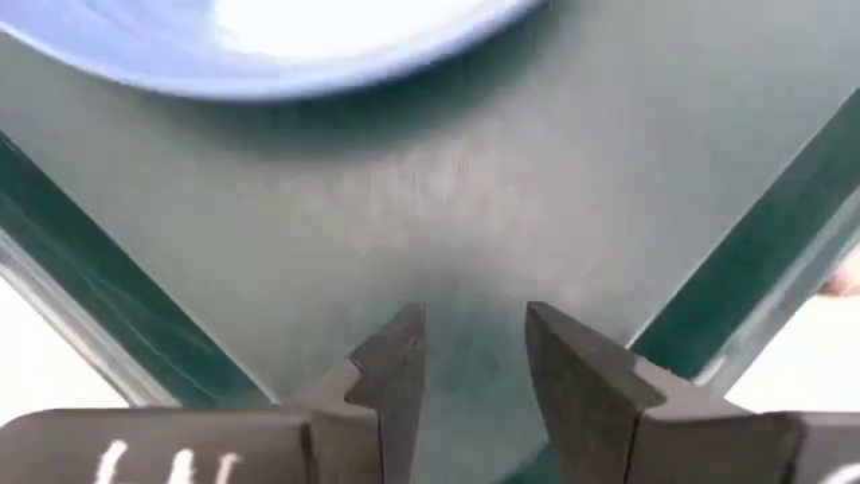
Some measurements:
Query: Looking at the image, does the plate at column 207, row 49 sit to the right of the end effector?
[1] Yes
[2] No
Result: 2
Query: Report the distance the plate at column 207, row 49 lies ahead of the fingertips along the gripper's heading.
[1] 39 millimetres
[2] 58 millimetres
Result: 2
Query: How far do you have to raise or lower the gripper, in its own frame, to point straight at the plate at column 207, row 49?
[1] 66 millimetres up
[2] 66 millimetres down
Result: 1
